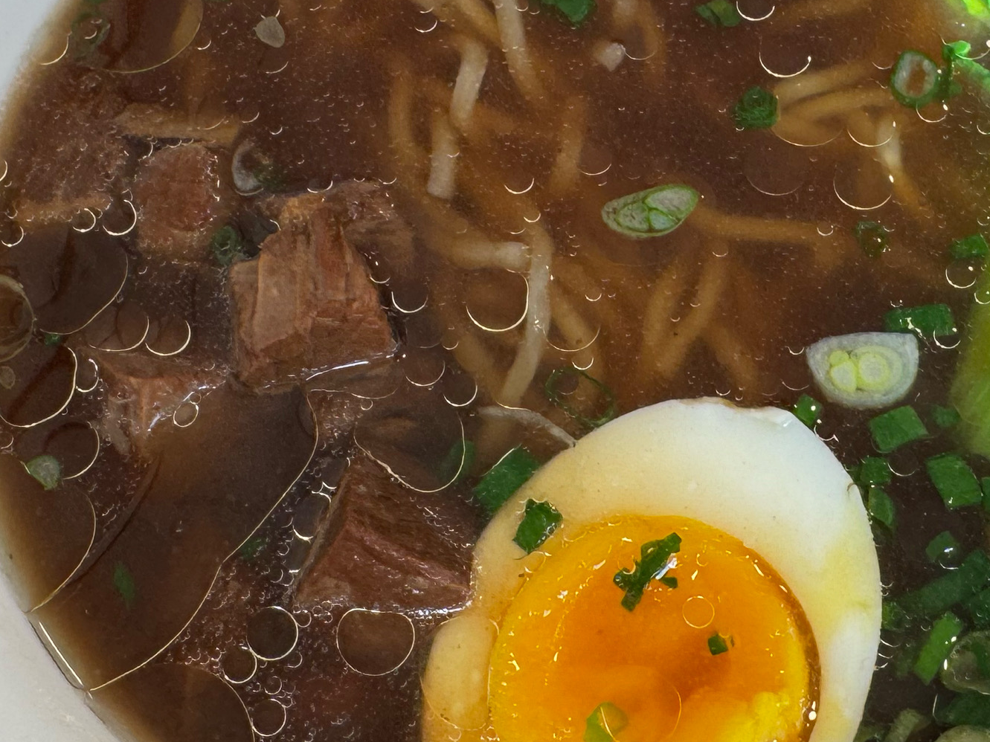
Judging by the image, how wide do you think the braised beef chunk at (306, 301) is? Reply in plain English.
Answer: The true width of the braised beef chunk at (306, 301) is 2.1 centimeters.
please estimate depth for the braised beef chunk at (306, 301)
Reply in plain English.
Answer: The braised beef chunk at (306, 301) is at a depth of 18.8 centimeters.
